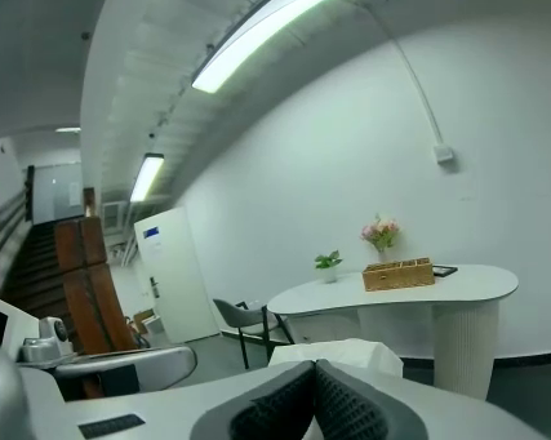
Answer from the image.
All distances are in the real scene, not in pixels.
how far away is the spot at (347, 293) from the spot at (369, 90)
about 4.3 feet
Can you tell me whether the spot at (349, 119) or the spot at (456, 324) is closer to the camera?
the spot at (456, 324)
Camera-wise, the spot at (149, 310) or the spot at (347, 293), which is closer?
the spot at (347, 293)
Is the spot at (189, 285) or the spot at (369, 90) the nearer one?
the spot at (369, 90)
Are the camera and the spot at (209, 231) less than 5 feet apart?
no
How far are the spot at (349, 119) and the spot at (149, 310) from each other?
about 16.1 feet
